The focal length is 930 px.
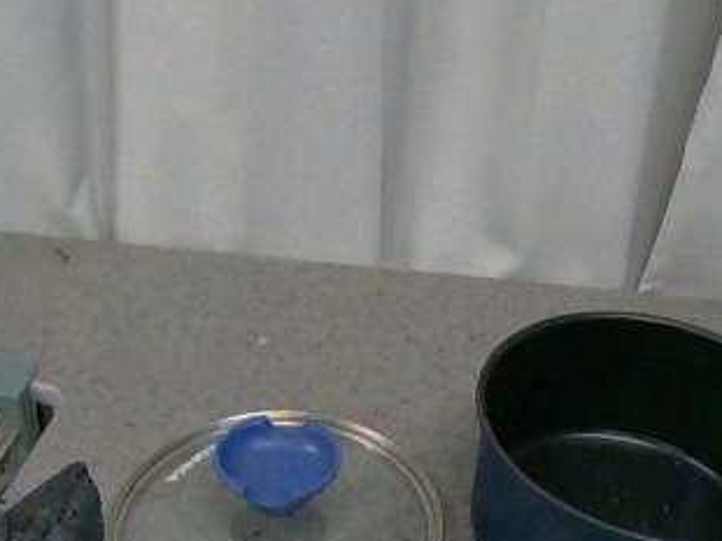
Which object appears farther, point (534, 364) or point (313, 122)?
point (313, 122)

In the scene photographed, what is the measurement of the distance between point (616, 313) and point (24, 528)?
0.46m

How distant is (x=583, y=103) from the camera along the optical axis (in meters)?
0.63

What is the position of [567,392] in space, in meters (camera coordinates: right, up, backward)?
(0.118, -0.070, -0.526)

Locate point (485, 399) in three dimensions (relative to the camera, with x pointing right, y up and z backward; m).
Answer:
(0.061, -0.063, -0.450)

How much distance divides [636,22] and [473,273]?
22.2 centimetres

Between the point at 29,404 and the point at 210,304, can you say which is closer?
the point at 29,404

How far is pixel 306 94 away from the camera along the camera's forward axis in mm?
651

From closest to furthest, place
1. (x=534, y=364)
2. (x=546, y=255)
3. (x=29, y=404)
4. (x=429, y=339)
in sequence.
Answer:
(x=534, y=364) → (x=29, y=404) → (x=429, y=339) → (x=546, y=255)

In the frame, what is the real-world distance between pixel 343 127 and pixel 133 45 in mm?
155

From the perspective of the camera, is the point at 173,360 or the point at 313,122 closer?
the point at 173,360

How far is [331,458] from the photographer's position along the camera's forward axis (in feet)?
1.48

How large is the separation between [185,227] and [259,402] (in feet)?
0.67

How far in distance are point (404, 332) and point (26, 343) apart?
0.25 m

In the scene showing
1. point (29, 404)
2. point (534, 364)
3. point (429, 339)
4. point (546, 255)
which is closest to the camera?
point (534, 364)

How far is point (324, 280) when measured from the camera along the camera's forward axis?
697mm

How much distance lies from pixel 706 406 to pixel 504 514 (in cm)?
15.6

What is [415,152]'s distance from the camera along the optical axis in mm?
683

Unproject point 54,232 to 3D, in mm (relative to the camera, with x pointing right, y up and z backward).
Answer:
(-240, 29, -741)

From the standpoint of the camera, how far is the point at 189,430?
549 millimetres

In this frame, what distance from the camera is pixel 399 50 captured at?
644 millimetres

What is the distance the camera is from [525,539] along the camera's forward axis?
405 mm

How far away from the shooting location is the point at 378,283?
2.295ft
